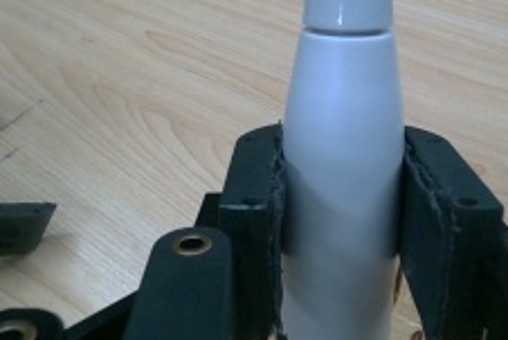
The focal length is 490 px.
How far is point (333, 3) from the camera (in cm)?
8.6
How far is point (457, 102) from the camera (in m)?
0.272
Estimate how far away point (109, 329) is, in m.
0.065
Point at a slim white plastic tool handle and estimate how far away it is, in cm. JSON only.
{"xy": [342, 179], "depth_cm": 8.8}
